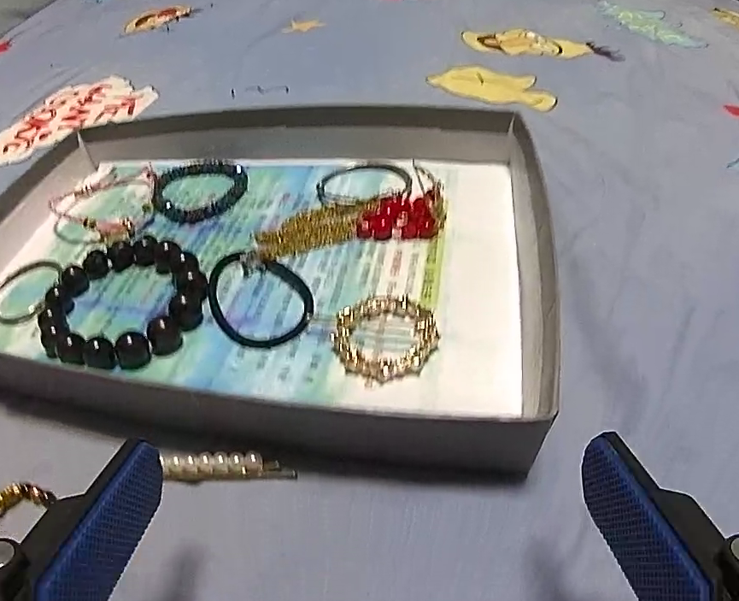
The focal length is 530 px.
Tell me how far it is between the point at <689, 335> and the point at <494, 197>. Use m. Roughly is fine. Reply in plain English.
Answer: The vector from the point at <689, 335> to the point at <494, 197> has a length of 0.12 m.
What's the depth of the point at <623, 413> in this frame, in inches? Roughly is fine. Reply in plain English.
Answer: The camera is separated from the point at <623, 413> by 7 in.
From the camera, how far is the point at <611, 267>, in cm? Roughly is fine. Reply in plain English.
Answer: In this image, the depth of the point at <611, 267> is roughly 22 cm.
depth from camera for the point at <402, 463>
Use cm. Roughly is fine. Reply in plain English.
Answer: Looking through the camera, the point at <402, 463> is about 16 cm away.
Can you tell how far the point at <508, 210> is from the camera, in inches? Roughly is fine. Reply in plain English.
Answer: Looking through the camera, the point at <508, 210> is about 10 in away.
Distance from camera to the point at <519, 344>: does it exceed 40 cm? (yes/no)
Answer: no
